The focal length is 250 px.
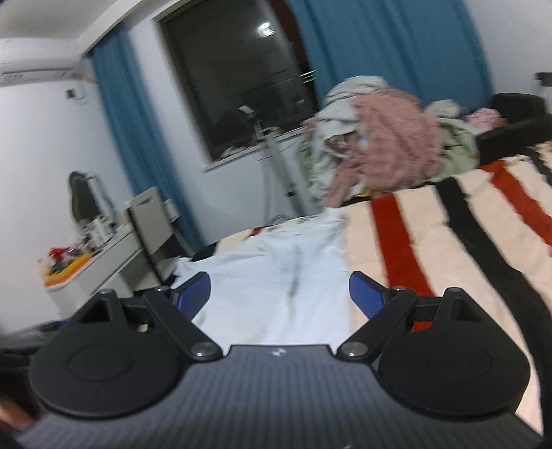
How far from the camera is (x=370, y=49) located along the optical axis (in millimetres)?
1410

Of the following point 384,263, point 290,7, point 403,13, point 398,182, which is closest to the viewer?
point 384,263

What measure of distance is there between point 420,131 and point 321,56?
0.839m

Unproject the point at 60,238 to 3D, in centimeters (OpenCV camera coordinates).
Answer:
(-136.7, 17.2, 114.8)

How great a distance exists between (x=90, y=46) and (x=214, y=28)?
112.7cm

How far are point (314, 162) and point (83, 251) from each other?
1442mm

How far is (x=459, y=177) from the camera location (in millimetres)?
636

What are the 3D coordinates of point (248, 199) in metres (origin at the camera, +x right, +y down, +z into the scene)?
(-0.243, -0.086, 1.978)

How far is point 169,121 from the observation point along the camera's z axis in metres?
1.847

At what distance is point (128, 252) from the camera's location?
1328 mm

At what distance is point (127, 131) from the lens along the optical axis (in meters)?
1.777

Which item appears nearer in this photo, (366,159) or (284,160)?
(366,159)

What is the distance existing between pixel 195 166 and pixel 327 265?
167.6cm

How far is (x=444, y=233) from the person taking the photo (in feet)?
1.666

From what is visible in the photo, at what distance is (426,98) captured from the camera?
1.450 metres

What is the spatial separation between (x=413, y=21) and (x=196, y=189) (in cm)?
212.8

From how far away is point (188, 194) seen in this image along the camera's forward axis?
2.043 m

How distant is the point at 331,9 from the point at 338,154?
1.073 meters

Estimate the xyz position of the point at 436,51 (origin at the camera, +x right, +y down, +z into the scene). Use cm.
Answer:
(111.2, -112.5, 129.7)

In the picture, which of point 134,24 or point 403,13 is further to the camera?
point 134,24

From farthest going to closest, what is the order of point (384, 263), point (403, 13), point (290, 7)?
point (290, 7) > point (403, 13) > point (384, 263)

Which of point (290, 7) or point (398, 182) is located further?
point (290, 7)

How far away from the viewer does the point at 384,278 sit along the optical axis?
46.6 cm
